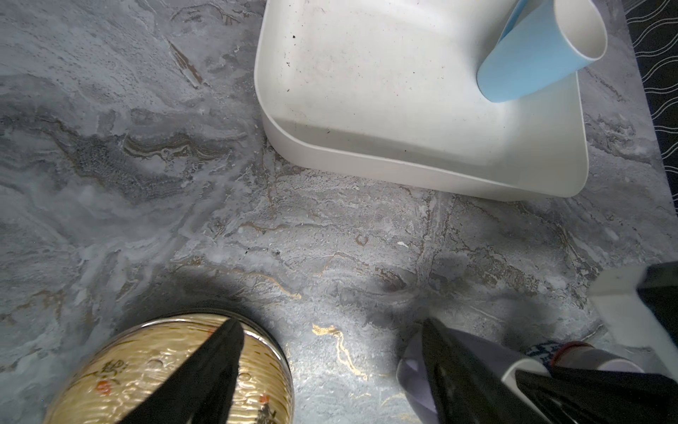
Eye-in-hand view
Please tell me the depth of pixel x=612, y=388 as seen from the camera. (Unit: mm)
171 millimeters

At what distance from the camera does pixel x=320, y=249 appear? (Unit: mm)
245 millimeters

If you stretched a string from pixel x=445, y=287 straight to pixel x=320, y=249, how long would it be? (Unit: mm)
157 millimeters

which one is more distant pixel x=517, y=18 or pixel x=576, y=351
Pixel x=517, y=18

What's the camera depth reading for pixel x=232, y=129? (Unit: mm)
238 millimeters

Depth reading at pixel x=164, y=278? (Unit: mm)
203 millimeters

